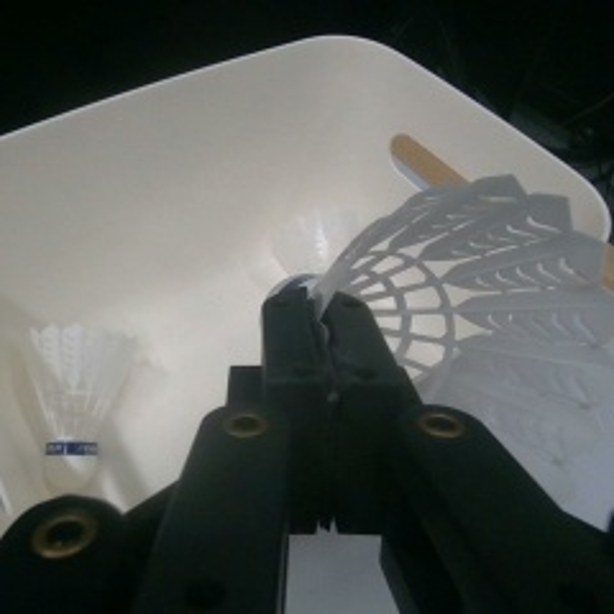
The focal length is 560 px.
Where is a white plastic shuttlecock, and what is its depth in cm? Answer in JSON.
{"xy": [80, 364], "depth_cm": 28.0}
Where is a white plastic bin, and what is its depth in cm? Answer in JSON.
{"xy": [126, 221], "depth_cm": 30.7}
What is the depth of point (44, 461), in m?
0.28
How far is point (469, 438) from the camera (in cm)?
6.9
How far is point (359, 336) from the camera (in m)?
0.09
